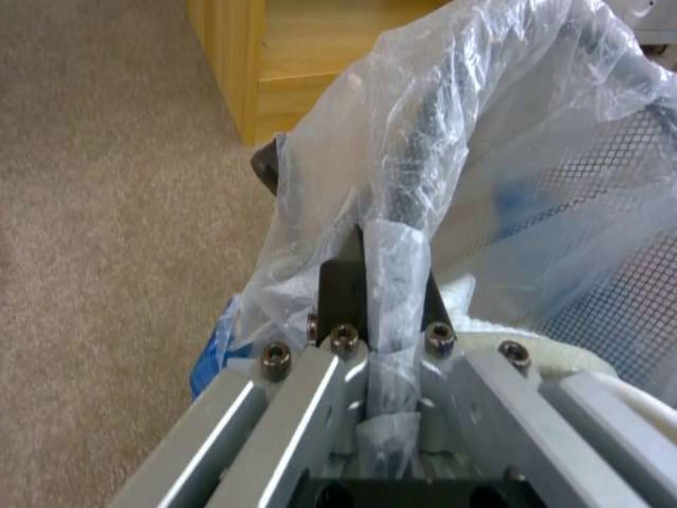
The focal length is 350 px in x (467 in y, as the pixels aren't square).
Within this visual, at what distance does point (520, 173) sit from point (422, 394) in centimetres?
12.8

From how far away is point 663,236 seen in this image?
0.571 feet

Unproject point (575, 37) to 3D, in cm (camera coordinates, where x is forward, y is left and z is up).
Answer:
(13.3, -9.3, 6.3)

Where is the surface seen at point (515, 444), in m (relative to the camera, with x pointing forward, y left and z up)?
(0.070, -0.037, -0.030)

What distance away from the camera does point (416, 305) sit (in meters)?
0.102

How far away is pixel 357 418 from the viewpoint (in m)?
0.097

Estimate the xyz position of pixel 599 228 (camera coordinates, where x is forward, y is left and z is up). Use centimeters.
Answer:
(18.6, -14.3, 1.0)

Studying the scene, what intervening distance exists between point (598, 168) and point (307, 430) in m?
0.179

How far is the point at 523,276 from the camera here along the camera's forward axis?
0.211 m

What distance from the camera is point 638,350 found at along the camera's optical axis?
195 millimetres

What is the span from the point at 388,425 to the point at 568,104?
13.5 centimetres

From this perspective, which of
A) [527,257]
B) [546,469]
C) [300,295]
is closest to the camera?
[546,469]

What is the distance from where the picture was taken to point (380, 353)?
0.098 m

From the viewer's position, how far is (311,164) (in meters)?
0.174

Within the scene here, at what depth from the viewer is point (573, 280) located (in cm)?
20.2

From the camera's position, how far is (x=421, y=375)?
9.7 cm

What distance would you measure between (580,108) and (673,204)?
0.217ft

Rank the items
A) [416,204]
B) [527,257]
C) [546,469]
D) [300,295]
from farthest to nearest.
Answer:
[527,257] > [300,295] > [416,204] > [546,469]

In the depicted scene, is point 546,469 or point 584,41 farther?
point 584,41

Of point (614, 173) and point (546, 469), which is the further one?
point (614, 173)

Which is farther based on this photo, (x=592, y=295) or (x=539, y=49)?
(x=592, y=295)

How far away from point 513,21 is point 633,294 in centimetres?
14.9
